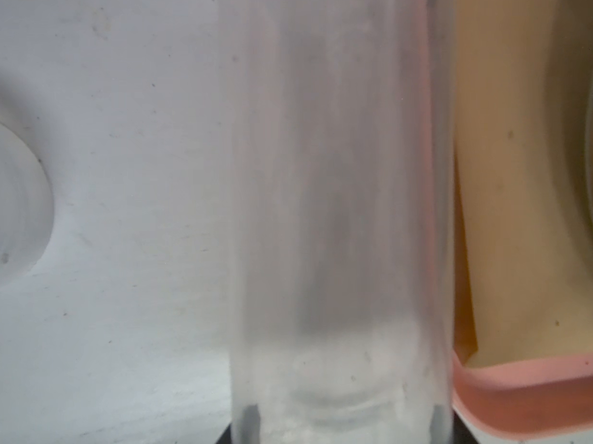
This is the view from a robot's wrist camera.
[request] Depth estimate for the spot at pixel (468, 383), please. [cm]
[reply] The camera is 11 cm from the spot at pixel (468, 383).
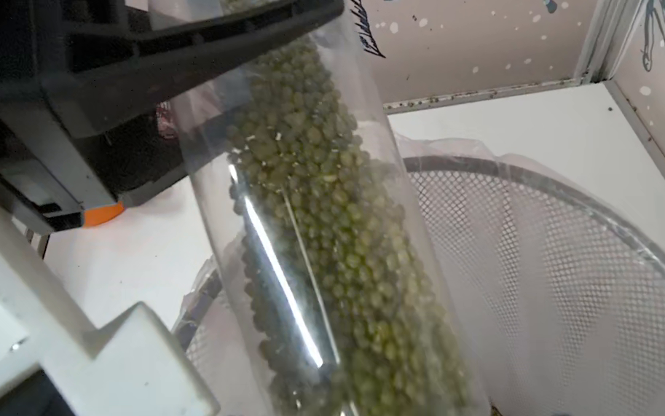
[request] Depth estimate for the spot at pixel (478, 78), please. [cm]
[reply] The camera is 70 cm from the spot at pixel (478, 78).
